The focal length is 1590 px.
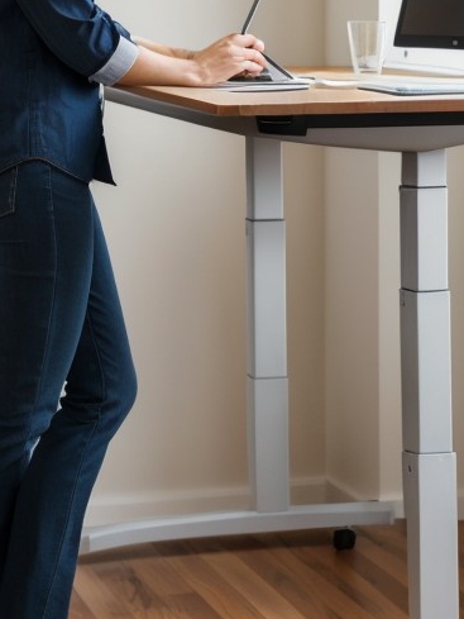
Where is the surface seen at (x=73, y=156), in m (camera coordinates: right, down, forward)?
(-0.23, -0.22, 2.28)

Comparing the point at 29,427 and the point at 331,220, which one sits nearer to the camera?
the point at 29,427

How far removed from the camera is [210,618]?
2.99 m

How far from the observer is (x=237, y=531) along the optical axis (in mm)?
3325

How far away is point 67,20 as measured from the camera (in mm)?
2188

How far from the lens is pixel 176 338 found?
3664 millimetres

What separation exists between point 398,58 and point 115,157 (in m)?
0.67

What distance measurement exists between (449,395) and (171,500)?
127cm

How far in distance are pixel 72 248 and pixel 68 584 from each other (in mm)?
518

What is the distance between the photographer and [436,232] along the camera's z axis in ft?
8.37

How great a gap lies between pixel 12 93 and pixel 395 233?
1.37 metres

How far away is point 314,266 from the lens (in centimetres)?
373

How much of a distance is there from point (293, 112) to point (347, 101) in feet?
0.26

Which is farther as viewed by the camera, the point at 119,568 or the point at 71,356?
the point at 119,568

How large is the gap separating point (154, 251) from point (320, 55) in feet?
1.96

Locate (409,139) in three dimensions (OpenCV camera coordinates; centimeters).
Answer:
(27, -26, 240)

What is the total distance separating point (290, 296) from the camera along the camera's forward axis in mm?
3733

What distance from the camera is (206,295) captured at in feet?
12.0

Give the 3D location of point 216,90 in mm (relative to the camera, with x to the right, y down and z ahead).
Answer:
(-23, -330, 2384)

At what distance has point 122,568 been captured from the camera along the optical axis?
10.8ft

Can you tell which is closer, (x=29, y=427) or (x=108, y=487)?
(x=29, y=427)
